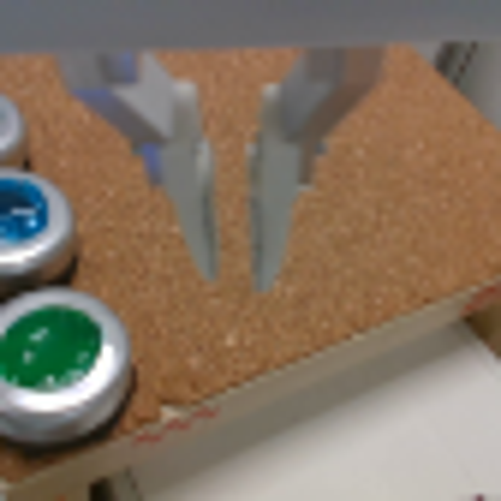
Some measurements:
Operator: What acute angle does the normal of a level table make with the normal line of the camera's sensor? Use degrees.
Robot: 40
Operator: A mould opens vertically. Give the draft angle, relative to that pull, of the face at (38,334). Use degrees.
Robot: 88
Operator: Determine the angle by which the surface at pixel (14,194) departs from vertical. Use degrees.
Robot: 73
